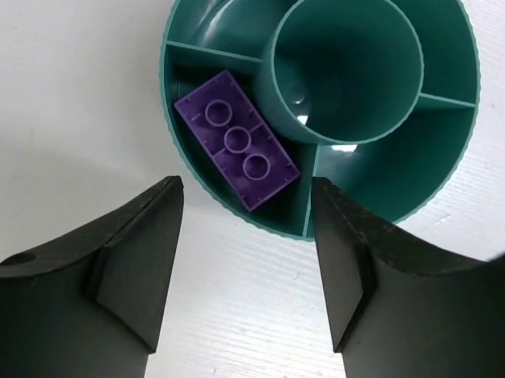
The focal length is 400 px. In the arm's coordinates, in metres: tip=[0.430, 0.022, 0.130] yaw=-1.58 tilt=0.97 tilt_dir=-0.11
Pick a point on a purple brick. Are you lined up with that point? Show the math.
Purple brick: pixel (237, 139)
Spot straight below the gripper: (235, 181)
Error right in the image ≈ 0.002 m
Error up in the image ≈ 0.021 m
Image right, in the arm's axes = (cos(yaw), sin(yaw)) = (cos(-1.58), sin(-1.58)) = (-0.009, -1.000)
Image up, in the arm's axes = (-sin(yaw), cos(yaw)) = (1.000, -0.009)
Move = error right × image right + error up × image up = 0.002 × (-0.009, -1.000) + 0.021 × (1.000, -0.009) = (0.021, -0.002) m
Goal = tip + move = (0.430, 0.022) + (0.021, -0.002) = (0.451, 0.020) m
Length of the move = √(0.021² + (-0.002)²) = 0.021 m
Lined up (within 0.02 m)? 0.021 ≥ 0.02, so no
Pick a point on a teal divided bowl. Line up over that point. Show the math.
Teal divided bowl: pixel (333, 21)
Spot straight below the gripper: (235, 181)
Error right in the image ≈ 0.043 m
Error up in the image ≈ 0.073 m
Image right, in the arm's axes = (cos(yaw), sin(yaw)) = (cos(-1.58), sin(-1.58)) = (-0.009, -1.000)
Image up, in the arm's axes = (-sin(yaw), cos(yaw)) = (1.000, -0.009)
Move = error right × image right + error up × image up = 0.043 × (-0.009, -1.000) + 0.073 × (1.000, -0.009) = (0.073, -0.044) m
Goal = tip + move = (0.430, 0.022) + (0.073, -0.044) = (0.503, -0.022) m
Length of the move = √(0.073² + (-0.044)²) = 0.085 m
Lined up already (within 0.02 m)? 0.085 ≥ 0.02, so no
